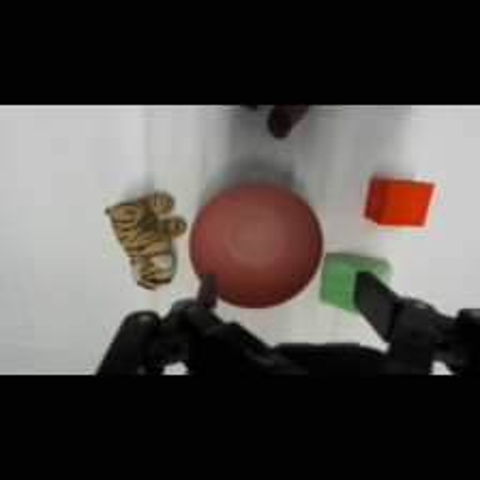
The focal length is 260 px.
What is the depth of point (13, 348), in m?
0.47
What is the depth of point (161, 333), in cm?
10.1
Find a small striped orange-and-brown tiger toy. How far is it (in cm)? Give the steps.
Position in the image: (146, 238)
Endpoints: (127, 251), (184, 227)
Apparent size = sqrt((184 - 127)^2 + (251 - 227)^2) = 62 px
Real size: about 8.5 cm
Depth = focal length * real size / apparent size = 260 * 8.5 / 62 = 35.6 cm
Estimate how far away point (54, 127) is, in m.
0.36
